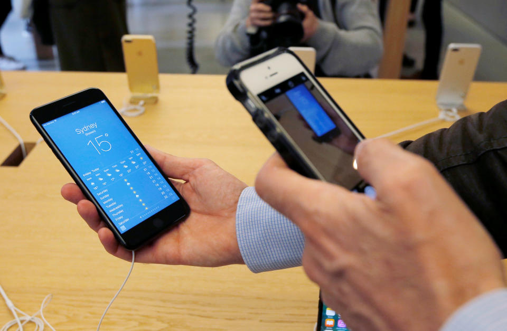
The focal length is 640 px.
Estimate how far from the lens the black iphone at (x=111, y=166) is. Answer in a sentence.
The camera is 22.6 in from the black iphone at (x=111, y=166).

Find the distance between the spot at pixel (x=505, y=122) and the black iphone at (x=111, y=166). Answer in a sentence.
I get 13.3 in.

What's the camera depth reading for the spot at pixel (x=505, y=122)? Answer in a sentence.
I'd say 20.1 in.

Give the depth of the spot at pixel (x=448, y=270) relative to the camera. Answer in a sentence.
I'd say 14.7 in.

which is nearer, the spot at pixel (x=217, y=236) or the spot at pixel (x=380, y=172)
Tell me briefly.
The spot at pixel (x=380, y=172), I think.

